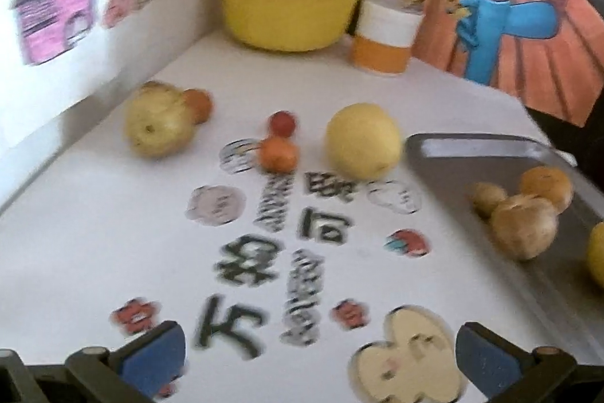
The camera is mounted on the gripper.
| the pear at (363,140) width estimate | 58 millimeters |
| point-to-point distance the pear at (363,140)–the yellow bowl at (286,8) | 255 millimeters |
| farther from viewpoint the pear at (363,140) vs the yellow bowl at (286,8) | the yellow bowl |
